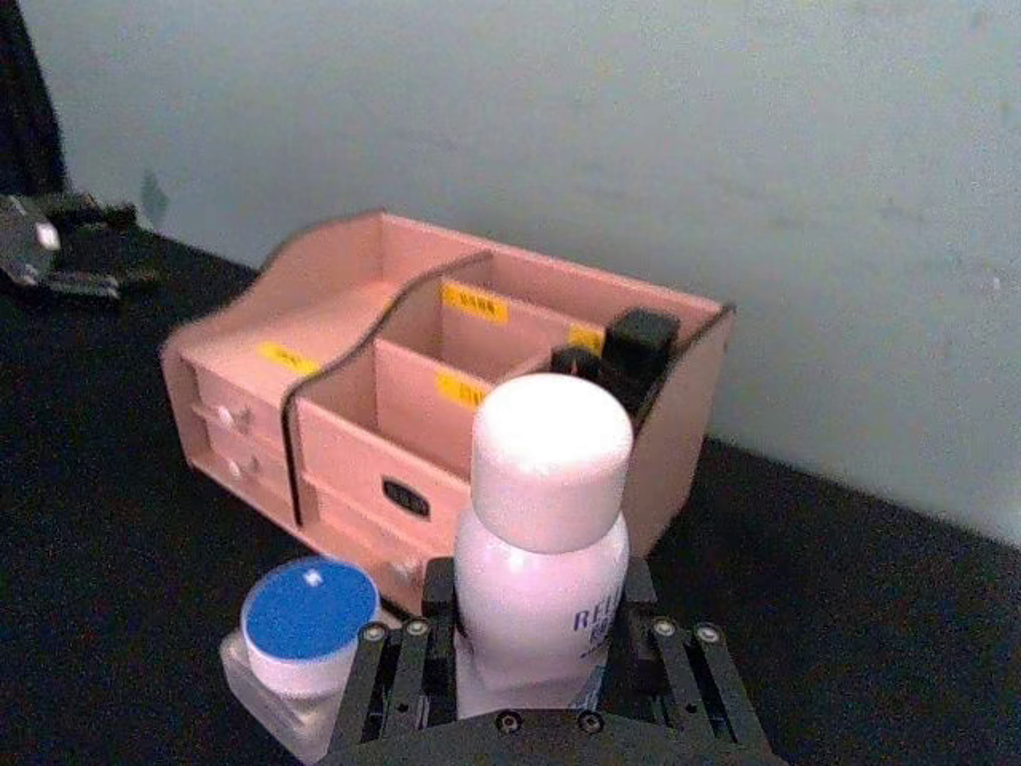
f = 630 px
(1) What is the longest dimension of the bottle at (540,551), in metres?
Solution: 0.07 metres
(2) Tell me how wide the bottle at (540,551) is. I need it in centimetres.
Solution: 4 centimetres
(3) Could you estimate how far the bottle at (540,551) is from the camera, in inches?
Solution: 5 inches
